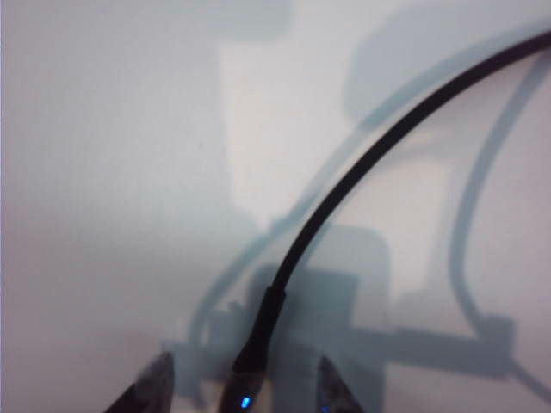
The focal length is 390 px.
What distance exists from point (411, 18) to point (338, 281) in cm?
6.7

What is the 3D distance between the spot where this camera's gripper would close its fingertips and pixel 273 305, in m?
0.014

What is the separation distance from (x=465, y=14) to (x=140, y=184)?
3.57 inches

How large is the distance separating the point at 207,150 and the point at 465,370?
0.091 meters

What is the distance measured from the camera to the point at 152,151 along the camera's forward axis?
10.6 centimetres

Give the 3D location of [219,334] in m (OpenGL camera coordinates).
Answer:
(-0.018, -0.038, -0.115)

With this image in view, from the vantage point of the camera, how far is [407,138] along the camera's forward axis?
3.75 inches

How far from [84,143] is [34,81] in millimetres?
21

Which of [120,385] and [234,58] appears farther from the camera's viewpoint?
[120,385]

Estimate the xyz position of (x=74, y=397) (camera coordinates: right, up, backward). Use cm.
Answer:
(-6.8, -6.4, -12.9)

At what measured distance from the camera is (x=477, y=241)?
0.098m

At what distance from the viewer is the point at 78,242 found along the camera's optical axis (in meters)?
0.116

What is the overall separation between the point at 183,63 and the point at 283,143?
3.2 cm

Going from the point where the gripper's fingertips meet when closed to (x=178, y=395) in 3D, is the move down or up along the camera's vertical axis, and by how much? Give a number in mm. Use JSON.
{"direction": "down", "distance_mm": 22}

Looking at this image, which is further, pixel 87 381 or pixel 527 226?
pixel 87 381

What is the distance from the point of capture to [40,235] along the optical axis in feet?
0.385

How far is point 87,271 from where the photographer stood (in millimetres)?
118

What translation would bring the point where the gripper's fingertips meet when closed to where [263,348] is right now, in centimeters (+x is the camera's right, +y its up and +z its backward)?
(0.5, -0.1, -0.7)

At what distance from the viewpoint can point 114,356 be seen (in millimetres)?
123

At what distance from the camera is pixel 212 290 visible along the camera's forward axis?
0.113m

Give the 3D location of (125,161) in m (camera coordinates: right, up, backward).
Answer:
(-0.043, 0.012, -0.108)

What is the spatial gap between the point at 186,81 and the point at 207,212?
0.114 ft

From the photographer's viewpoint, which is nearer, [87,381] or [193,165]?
[193,165]

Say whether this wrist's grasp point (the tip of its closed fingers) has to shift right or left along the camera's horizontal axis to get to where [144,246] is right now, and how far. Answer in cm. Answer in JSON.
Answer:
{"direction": "left", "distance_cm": 3.0}

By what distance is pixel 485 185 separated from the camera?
95 millimetres
